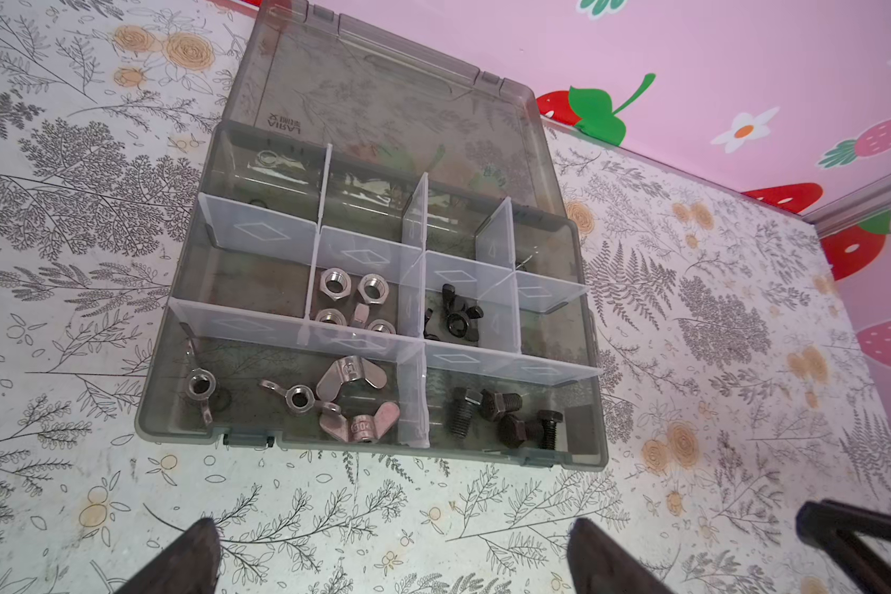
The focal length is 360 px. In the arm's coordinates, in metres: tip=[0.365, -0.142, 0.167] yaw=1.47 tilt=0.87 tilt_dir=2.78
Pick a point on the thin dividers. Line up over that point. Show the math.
Thin dividers: pixel (414, 221)
Spot straight below the gripper: (321, 505)
Offset right in the image ~ 0.054 m
Offset up in the image ~ 0.191 m
Image right, in the arm's axes = (cos(yaw), sin(yaw)) = (cos(1.47), sin(1.47)) = (0.101, 0.995)
Image up, in the arm's axes = (-sin(yaw), cos(yaw)) = (-0.995, 0.101)
Move = offset right * image right + offset up * image up = 0.054 * (0.101, 0.995) + 0.191 * (-0.995, 0.101) = (-0.185, 0.073) m
Goal = tip + move = (0.365, -0.142) + (-0.185, 0.073) = (0.180, -0.069) m
Length of the move = sqrt((-0.185)**2 + 0.073**2) = 0.199 m
Lined up before the move (within 0.02 m)? 0.199 >= 0.02, so no
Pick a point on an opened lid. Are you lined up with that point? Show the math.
Opened lid: pixel (398, 99)
Spot straight below the gripper: (321, 505)
Offset right in the image ~ 0.053 m
Offset up in the image ~ 0.355 m
Image right, in the arm's axes = (cos(yaw), sin(yaw)) = (cos(1.47), sin(1.47)) = (0.101, 0.995)
Image up, in the arm's axes = (-sin(yaw), cos(yaw)) = (-0.995, 0.101)
Move = offset right * image right + offset up * image up = 0.053 * (0.101, 0.995) + 0.355 * (-0.995, 0.101) = (-0.348, 0.089) m
Goal = tip + move = (0.365, -0.142) + (-0.348, 0.089) = (0.017, -0.053) m
Length of the move = sqrt((-0.348)**2 + 0.089**2) = 0.359 m
Lined up (within 0.02 m)? 0.359 >= 0.02, so no
